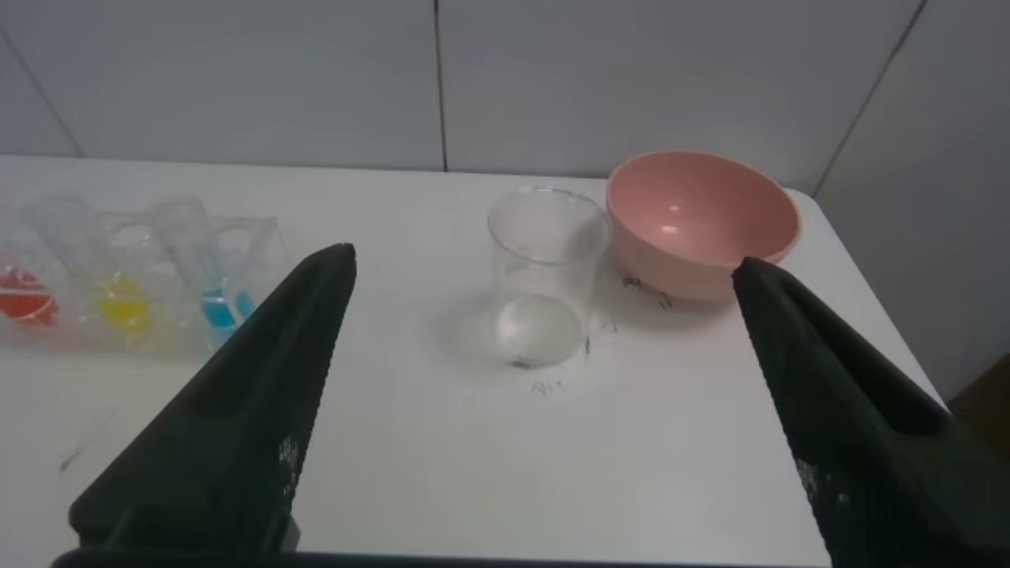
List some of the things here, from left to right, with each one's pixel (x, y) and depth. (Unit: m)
- clear plastic container: [49, 302], 0.361 m
- clear plastic cup: [537, 287], 0.332 m
- pink bowl: [684, 221], 0.460 m

